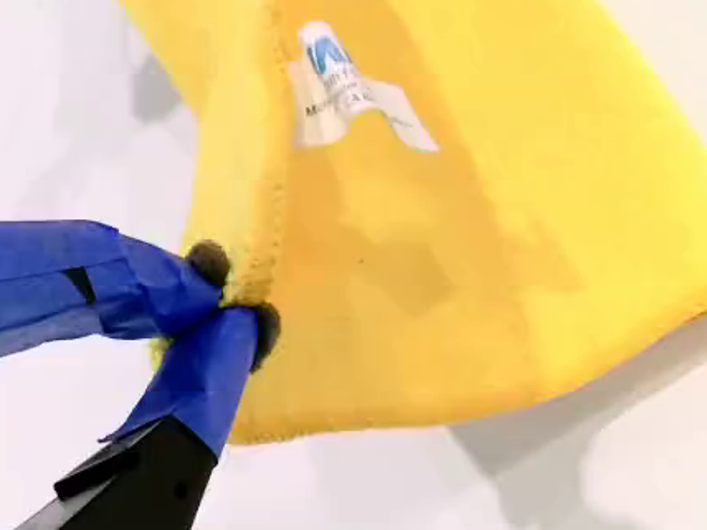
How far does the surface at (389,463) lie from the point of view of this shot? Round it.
Approx. 0.28 meters
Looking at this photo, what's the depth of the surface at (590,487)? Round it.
Approx. 0.23 meters
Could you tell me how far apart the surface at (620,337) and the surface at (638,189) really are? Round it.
Approx. 0.04 meters
